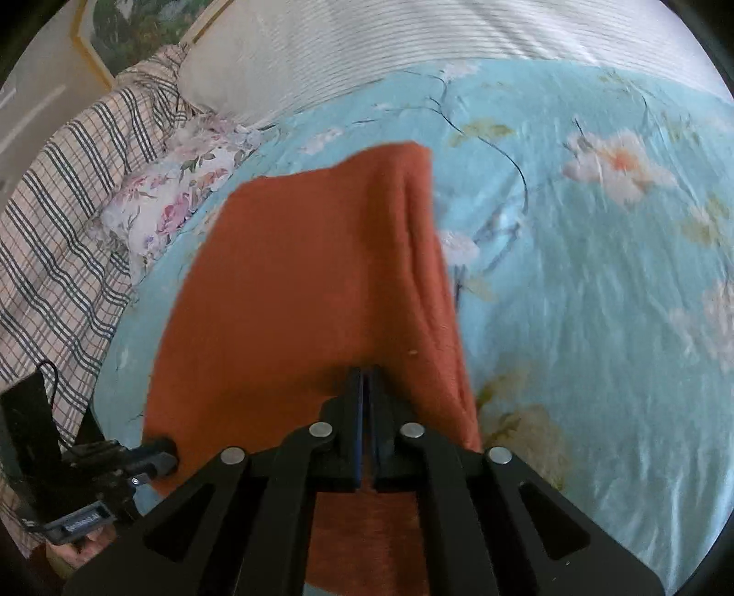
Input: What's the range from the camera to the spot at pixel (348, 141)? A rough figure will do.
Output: 0.32 meters.
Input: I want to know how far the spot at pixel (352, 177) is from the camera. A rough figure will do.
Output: 0.19 meters.
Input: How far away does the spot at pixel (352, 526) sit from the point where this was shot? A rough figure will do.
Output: 0.09 meters.
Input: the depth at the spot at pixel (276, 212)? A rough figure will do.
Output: 0.21 meters.
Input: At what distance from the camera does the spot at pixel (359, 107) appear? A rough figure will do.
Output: 0.35 meters.
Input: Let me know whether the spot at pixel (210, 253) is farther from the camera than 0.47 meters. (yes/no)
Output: No.
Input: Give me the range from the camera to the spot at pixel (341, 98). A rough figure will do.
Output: 0.40 meters.
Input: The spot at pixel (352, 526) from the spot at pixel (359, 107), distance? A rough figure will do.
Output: 0.46 meters.
